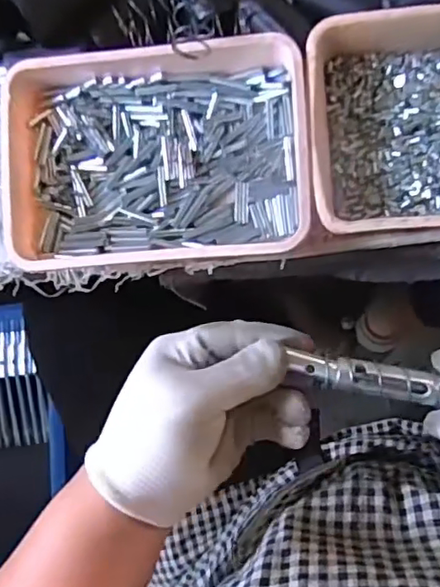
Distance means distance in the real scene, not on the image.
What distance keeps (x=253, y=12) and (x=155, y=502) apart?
1.025 ft

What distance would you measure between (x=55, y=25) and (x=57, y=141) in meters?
0.075

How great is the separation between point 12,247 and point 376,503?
27.8cm

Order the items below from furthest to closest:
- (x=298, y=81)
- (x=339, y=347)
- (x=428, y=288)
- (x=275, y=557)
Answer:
(x=339, y=347) → (x=428, y=288) → (x=298, y=81) → (x=275, y=557)

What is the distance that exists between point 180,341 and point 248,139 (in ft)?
0.547

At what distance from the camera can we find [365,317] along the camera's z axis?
888 mm

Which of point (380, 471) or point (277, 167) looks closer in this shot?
point (380, 471)

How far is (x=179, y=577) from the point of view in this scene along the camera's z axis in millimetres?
485

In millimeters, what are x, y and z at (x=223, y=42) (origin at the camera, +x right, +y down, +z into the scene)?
(5, -156, 378)

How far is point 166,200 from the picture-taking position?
40.8cm

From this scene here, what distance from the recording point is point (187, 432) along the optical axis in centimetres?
27.5

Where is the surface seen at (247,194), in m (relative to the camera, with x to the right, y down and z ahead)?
(0.021, -0.066, 0.402)

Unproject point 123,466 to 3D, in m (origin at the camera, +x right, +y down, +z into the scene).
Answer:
(-0.046, 0.085, 0.282)

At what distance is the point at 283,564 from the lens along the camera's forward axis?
0.882 feet

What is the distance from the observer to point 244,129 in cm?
40.8

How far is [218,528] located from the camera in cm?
48.8

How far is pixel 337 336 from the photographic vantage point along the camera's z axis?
0.887 m

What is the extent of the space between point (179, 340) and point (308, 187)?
12.7 cm

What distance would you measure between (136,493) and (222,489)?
234 mm

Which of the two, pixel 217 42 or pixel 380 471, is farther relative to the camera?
pixel 217 42

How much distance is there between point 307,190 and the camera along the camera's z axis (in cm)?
35.7

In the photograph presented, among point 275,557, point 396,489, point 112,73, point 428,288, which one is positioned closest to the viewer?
point 275,557

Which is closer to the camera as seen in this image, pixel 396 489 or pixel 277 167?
pixel 396 489
